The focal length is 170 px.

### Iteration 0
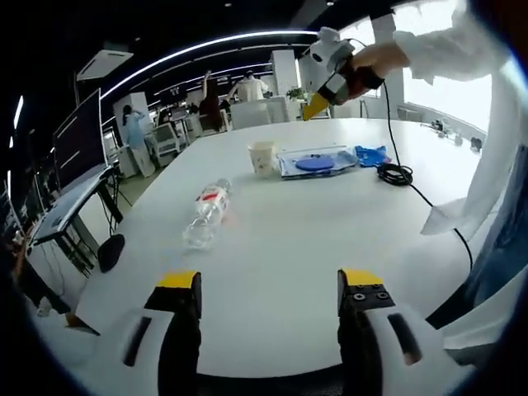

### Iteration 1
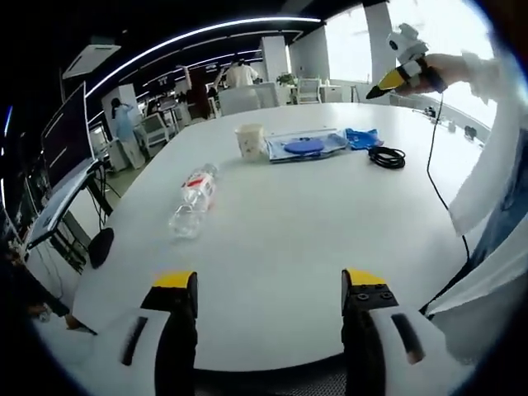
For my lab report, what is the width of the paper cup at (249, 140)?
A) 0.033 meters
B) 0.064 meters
B) 0.064 meters
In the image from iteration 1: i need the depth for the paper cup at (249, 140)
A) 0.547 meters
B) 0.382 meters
B) 0.382 meters
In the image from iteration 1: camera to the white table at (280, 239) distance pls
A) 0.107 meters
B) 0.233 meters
B) 0.233 meters
